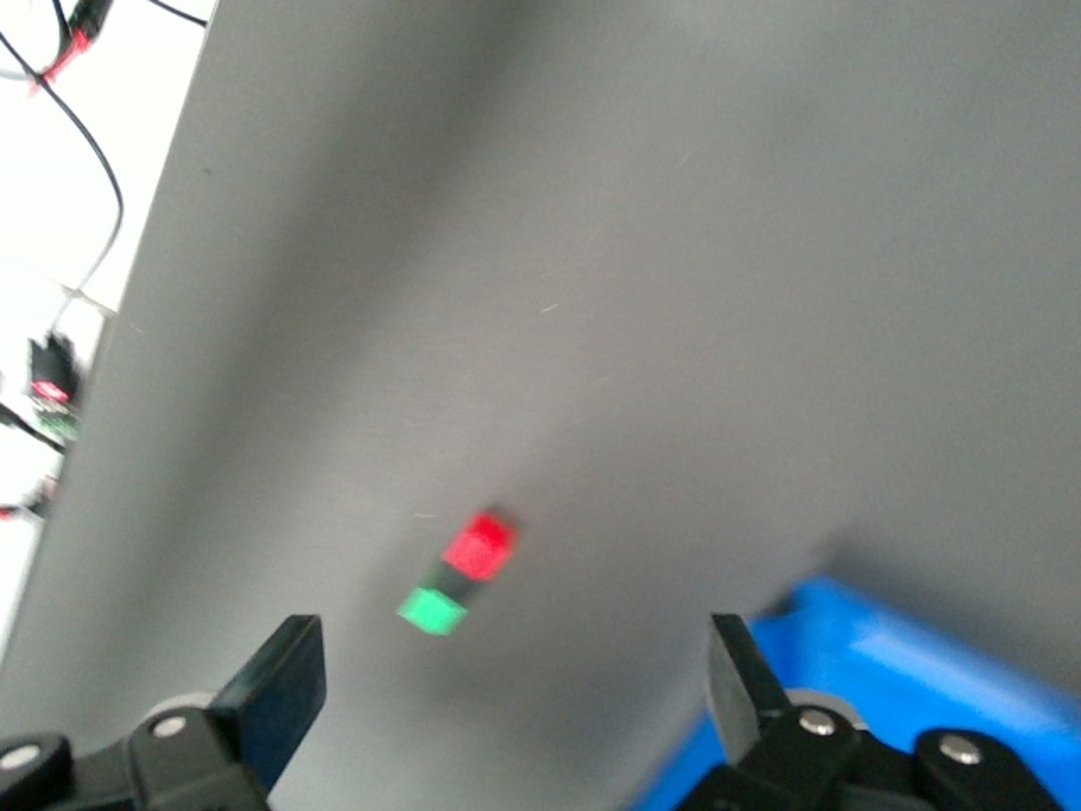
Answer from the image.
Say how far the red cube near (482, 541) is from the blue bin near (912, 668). Estimated: 34.1 centimetres.
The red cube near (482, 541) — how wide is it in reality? Something like 4.7 centimetres.
